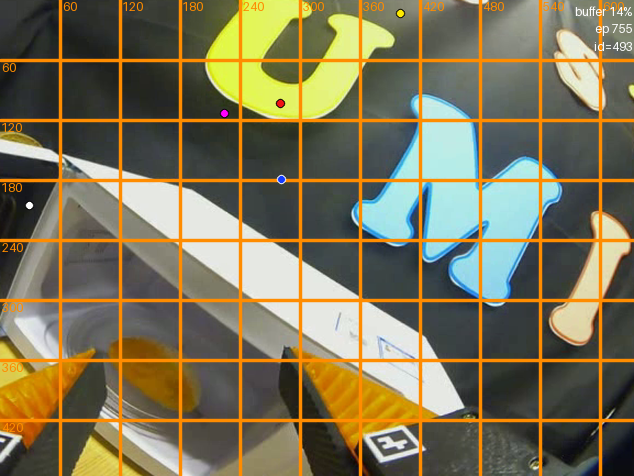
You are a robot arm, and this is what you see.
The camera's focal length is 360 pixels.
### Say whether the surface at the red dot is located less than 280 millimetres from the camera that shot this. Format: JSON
{"result": false}

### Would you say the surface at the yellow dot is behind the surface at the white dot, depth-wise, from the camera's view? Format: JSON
{"result": true}

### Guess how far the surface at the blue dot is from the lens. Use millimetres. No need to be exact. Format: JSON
{"result_mm": 592}

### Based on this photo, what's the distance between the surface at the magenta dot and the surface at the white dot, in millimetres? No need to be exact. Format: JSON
{"result_mm": 453}

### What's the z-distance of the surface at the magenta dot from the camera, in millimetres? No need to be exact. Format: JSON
{"result_mm": 594}

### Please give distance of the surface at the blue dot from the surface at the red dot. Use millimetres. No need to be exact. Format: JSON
{"result_mm": 152}

